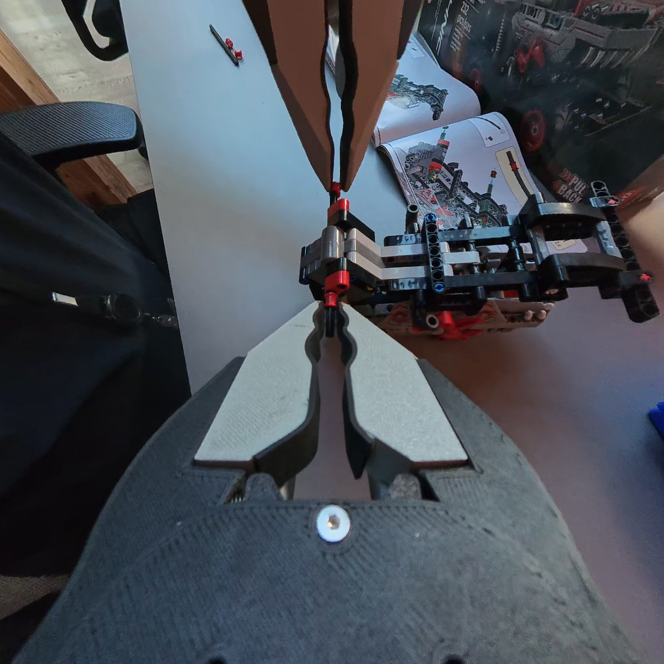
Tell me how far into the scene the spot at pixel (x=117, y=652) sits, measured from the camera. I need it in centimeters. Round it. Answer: 4
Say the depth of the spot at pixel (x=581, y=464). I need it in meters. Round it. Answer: 0.19
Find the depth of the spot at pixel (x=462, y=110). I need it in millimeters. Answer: 304
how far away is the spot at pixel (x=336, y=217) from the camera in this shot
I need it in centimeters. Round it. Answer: 16
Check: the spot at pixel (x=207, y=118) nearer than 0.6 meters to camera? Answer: Yes.
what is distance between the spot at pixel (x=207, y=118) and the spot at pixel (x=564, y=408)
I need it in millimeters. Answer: 450
